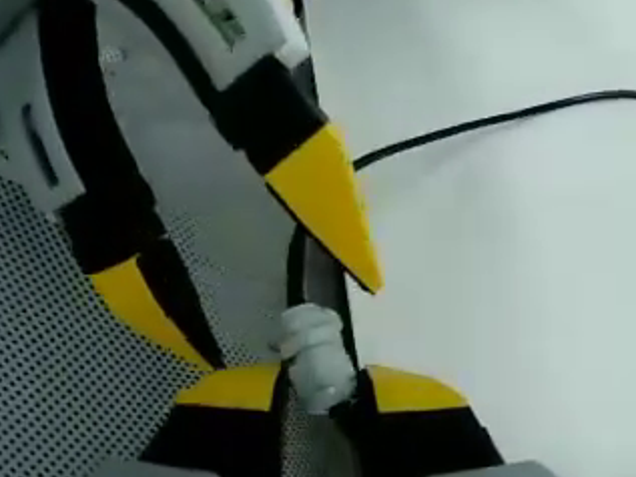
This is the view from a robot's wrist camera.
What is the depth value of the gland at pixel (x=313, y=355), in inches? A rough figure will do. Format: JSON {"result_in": 5}
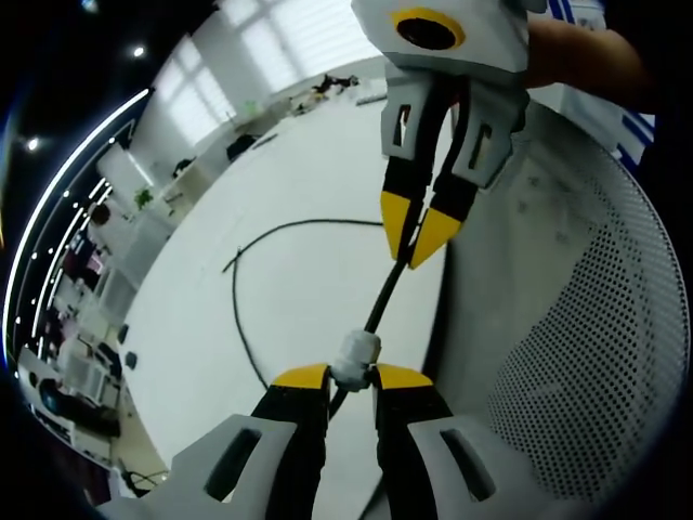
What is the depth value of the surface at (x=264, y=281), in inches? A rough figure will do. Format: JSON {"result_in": 16}
